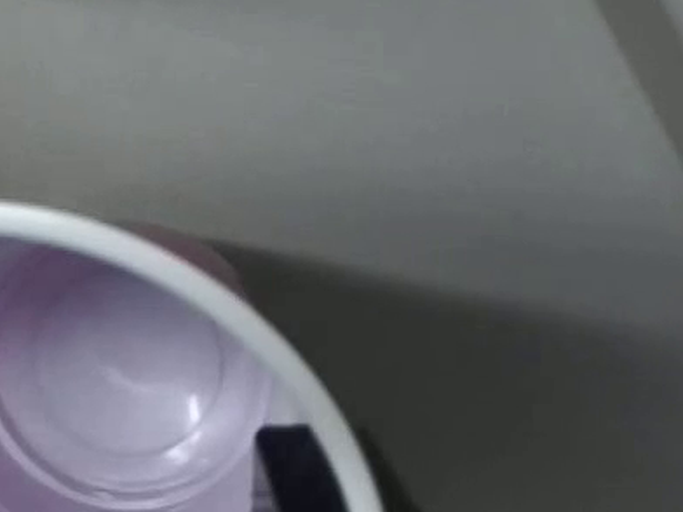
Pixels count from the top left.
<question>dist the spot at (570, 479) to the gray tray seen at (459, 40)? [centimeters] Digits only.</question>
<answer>10.8</answer>
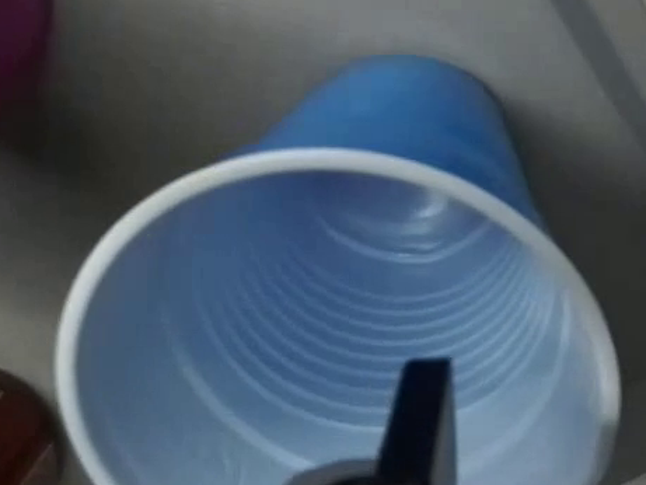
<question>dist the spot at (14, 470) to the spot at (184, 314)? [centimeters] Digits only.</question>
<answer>13.0</answer>
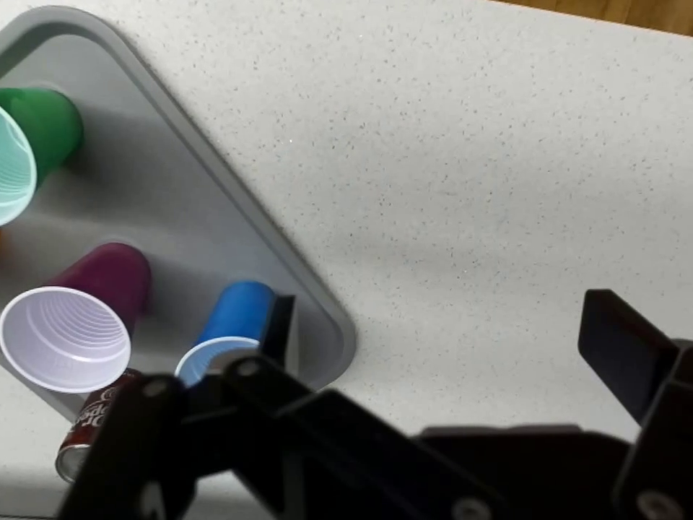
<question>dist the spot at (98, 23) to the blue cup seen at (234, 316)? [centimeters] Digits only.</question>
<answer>24.5</answer>
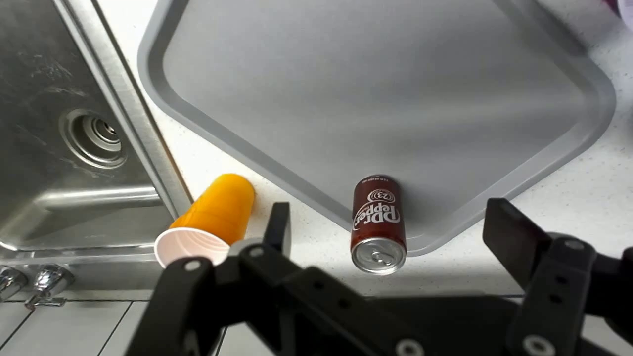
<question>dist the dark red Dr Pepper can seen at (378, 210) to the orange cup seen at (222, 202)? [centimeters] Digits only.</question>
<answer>17.1</answer>
